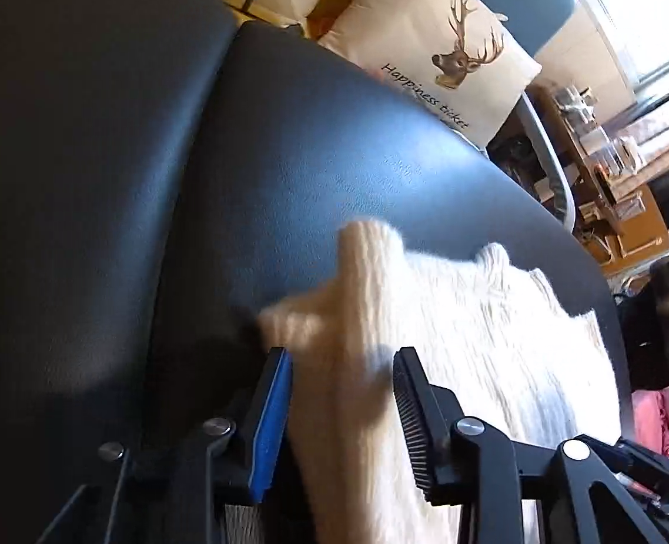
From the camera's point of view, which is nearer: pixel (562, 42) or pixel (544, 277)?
Pixel (544, 277).
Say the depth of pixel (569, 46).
93.1 cm.
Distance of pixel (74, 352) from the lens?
9.7 cm.
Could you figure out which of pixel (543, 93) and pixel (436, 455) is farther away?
Pixel (543, 93).
